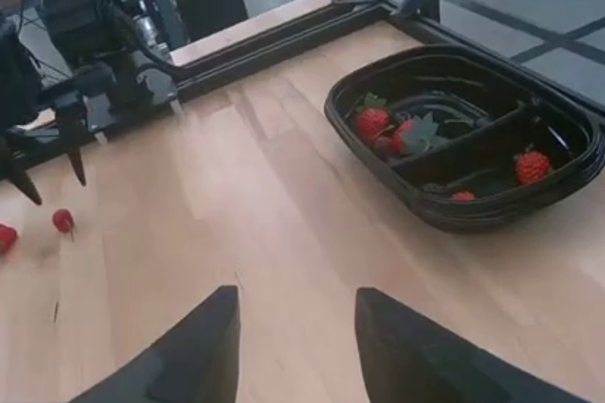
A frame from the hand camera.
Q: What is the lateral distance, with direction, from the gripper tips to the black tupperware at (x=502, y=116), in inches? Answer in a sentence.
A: With respect to the gripper tips, the lateral displacement of the black tupperware at (x=502, y=116) is 7.3 in to the right.
